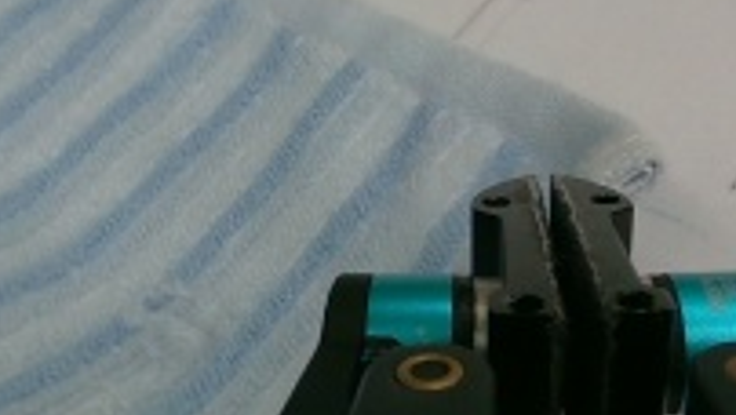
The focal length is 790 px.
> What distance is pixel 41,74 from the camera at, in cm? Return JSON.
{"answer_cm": 16.5}
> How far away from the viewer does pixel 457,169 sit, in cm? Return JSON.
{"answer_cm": 12.8}
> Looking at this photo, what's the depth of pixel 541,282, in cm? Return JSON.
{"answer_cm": 8.0}
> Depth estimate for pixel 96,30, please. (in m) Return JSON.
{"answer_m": 0.168}
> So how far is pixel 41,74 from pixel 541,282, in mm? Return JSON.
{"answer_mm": 123}
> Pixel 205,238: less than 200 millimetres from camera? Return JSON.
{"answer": true}
